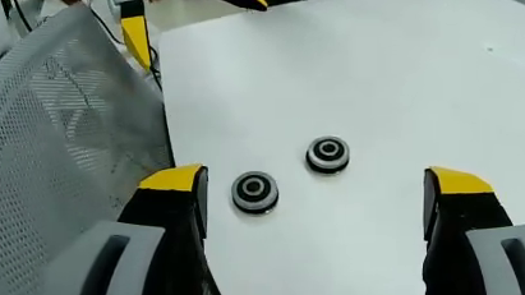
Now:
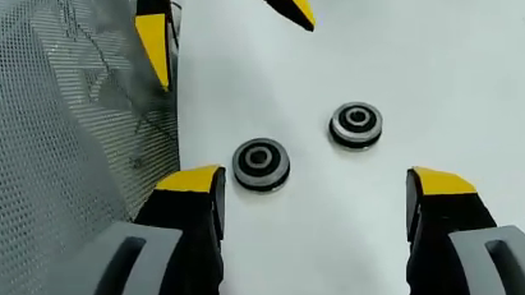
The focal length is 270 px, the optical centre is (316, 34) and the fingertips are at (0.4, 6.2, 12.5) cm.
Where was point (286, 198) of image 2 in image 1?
[277, 217]
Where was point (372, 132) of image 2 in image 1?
[341, 159]
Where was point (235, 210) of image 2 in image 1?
[232, 228]
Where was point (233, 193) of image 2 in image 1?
[232, 217]
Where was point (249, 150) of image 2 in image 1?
[245, 180]
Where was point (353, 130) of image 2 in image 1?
[326, 159]
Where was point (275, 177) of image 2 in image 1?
[267, 202]
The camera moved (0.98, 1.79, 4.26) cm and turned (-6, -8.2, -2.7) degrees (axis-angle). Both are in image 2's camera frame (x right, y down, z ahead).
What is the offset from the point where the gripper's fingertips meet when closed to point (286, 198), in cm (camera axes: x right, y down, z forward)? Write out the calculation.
In image 1: (277, 217)
Lens distortion: too large to triangulate
Depth by eye ≈ 16.7 cm
Right of the camera ≈ -2.1 cm
Down from the camera ≈ 11.7 cm
From the fingertips = (right, down, depth) - fingertips = (-2.1, 11.7, 16.7) - (0.4, 6.2, 12.5) = (-2.5, 5.5, 4.2) cm
Between the fingers? no
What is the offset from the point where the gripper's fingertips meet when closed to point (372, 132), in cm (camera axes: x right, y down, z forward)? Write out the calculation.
In image 1: (341, 159)
Lens distortion: small
Without the rotation = (341, 159) rotated by (6, 8.2, 2.7) degrees = (374, 130)
Disparity in x = 374 - 372 = 2 px, too small to triangulate
Depth by eye ≈ 19.8 cm
Right of the camera ≈ 4.4 cm
Down from the camera ≈ 7.6 cm
From the fingertips = (right, down, depth) - fingertips = (4.4, 7.6, 19.8) - (0.4, 6.2, 12.5) = (4.0, 1.4, 7.3) cm
Between the fingers? no
